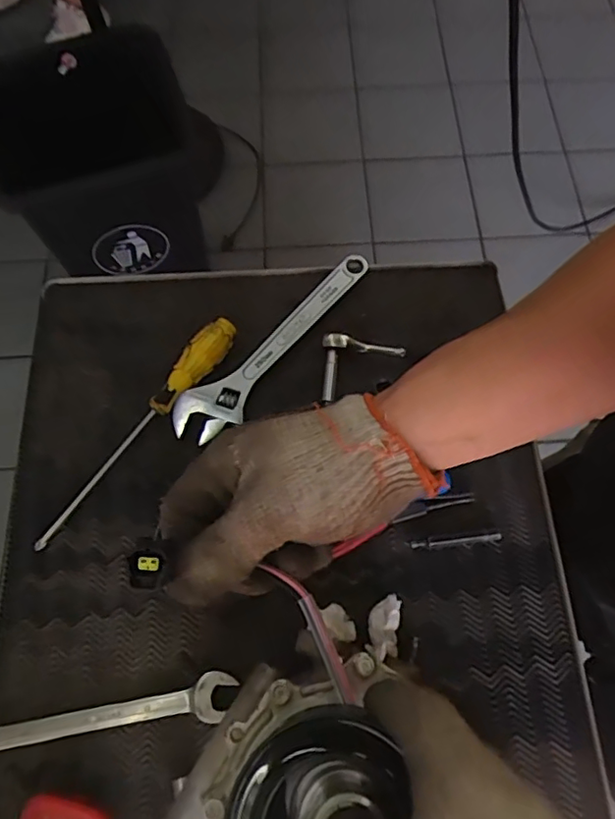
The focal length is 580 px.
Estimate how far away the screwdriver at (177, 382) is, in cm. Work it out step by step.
Edges: (236, 331), (35, 542)
Physical span parallel to the image plane: about 25.4 cm
Span in pixels = sqrt((236 - 35)^2 + (542 - 331)^2) = 291 px
Depth = focal length * physical span / span in pixels = 580 * 25.4 / 291 = 50.6 cm
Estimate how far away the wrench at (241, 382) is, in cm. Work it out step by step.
Edges: (173, 430), (367, 268)
Physical span parallel to the image plane: about 23.8 cm
Span in pixels = sqrt((367 - 173)^2 + (430 - 268)^2) = 253 px
Depth = focal length * physical span / span in pixels = 580 * 23.8 / 253 = 54.6 cm
